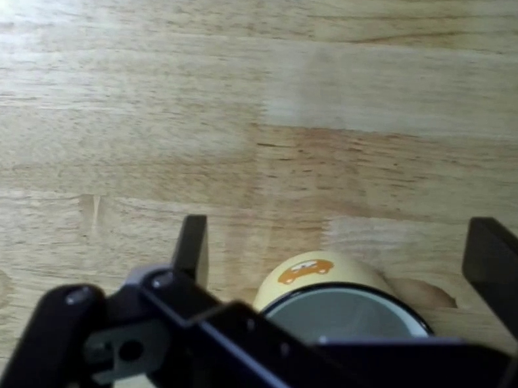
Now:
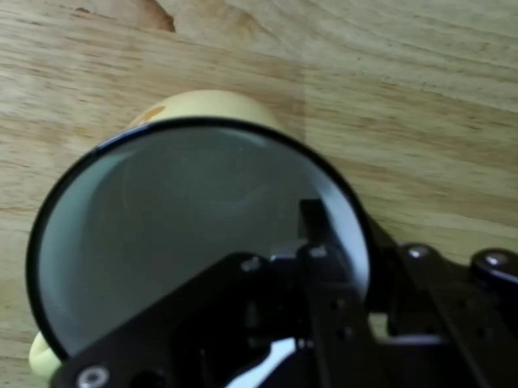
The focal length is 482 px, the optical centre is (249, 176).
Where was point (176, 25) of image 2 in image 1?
[457, 303]
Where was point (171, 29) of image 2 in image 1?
[454, 306]
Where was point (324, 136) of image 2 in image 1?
out of view
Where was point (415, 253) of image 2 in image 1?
on the gripper
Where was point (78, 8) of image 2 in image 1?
hidden
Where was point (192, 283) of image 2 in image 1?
on the gripper
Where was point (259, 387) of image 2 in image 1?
on the gripper
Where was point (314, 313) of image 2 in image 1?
on the gripper
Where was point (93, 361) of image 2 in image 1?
on the gripper
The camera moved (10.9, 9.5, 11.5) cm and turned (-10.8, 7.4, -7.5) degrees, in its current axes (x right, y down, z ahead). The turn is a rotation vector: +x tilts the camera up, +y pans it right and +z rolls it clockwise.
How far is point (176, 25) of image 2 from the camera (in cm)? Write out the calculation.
In image 1: (457, 303)
Lens distortion: small
Corrected for the turn = (457, 303) rotated by (10.8, -7.4, 7.5) degrees = (370, 226)
Disparity in y = 226 - 25 = 201 px
Pixels from centre = 226 - 176 = 50 px
Depth = (focal length × move down - pixels from centre × move ahead) / disparity = (482 × 9.5 - 50 × 11.5) / 201 = (4579 - 575) / 201 = 4004 / 201 = 19.9 cm
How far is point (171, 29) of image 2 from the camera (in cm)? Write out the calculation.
In image 1: (454, 306)
Lens distortion: small
Corrected for the turn = (454, 306) rotated by (10.8, -7.4, 7.5) degrees = (367, 229)
Disparity in y = 229 - 29 = 200 px
Pixels from centre = 229 - 176 = 53 px
Depth = (focal length × move down - pixels from centre × move ahead) / disparity = (482 × 9.5 - 53 × 11.5) / 200 = (4579 - 609.5) / 200 = 3969.5 / 200 = 19.8 cm
